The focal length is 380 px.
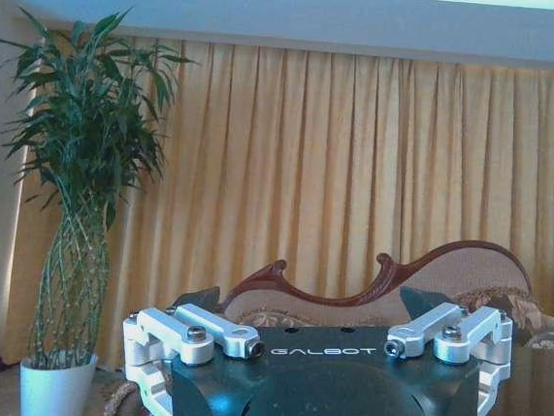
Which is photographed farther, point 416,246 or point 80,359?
point 416,246

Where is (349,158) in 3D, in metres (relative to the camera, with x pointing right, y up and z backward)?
(0.502, 0.341, -2.614)

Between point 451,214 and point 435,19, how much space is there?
125.3 centimetres

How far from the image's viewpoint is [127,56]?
2.412 m

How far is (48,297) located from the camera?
1.898 m

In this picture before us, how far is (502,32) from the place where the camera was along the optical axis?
2077mm

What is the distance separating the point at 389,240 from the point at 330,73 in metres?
1.229

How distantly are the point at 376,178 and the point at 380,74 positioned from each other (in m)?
0.745

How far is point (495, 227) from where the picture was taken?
2563mm

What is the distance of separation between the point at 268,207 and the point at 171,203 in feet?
2.160

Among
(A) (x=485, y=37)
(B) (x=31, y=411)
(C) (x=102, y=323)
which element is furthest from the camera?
(C) (x=102, y=323)

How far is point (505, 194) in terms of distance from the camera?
2573 millimetres

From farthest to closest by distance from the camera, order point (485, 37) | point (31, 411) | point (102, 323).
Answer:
point (102, 323)
point (485, 37)
point (31, 411)

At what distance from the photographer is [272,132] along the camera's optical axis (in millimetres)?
2640

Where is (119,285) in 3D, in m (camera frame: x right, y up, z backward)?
(-1.025, -0.508, -2.532)

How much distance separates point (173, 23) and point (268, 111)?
0.800 m

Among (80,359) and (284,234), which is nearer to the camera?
(80,359)

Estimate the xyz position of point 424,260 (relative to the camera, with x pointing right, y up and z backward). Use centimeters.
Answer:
(80.2, -28.5, -204.4)

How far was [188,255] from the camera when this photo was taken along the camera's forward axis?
2611mm

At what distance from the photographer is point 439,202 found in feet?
8.584

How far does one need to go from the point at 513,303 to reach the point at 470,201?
1.035m

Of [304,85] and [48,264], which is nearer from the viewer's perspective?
[48,264]

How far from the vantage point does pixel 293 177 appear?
2.605 m
